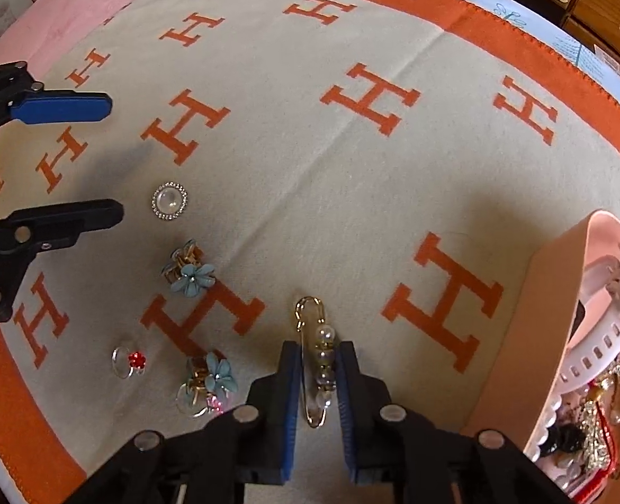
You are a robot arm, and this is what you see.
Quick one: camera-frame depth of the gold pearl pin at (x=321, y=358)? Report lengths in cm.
12.5
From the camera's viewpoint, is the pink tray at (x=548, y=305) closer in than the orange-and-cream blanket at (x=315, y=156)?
Yes.
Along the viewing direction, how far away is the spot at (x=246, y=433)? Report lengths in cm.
6.8
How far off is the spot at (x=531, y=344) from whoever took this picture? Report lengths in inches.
3.8
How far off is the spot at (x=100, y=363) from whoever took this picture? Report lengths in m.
0.131
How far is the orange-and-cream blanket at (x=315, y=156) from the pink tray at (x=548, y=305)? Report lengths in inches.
4.9
